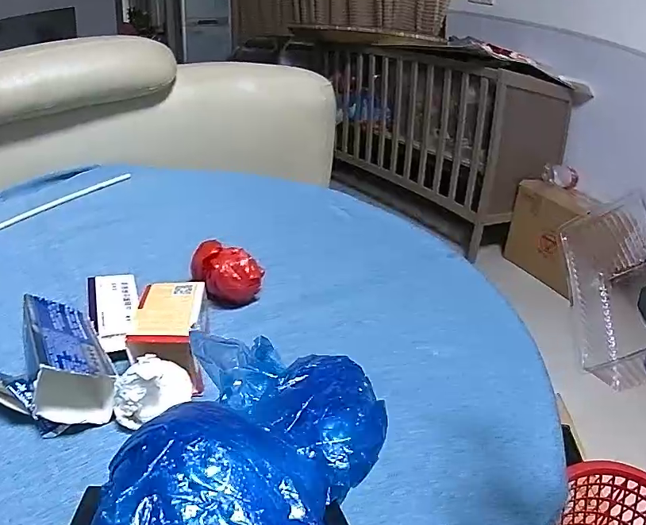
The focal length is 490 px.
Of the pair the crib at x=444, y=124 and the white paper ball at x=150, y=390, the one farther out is the crib.
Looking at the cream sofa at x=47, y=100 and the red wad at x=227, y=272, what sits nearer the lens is the red wad.
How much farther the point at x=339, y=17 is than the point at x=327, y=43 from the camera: 30.1 inches.
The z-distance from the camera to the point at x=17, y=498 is 8.6 inches.
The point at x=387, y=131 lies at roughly 93.6 inches from the camera.
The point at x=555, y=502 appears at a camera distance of 10.8 inches.
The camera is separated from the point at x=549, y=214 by 76.9 inches.
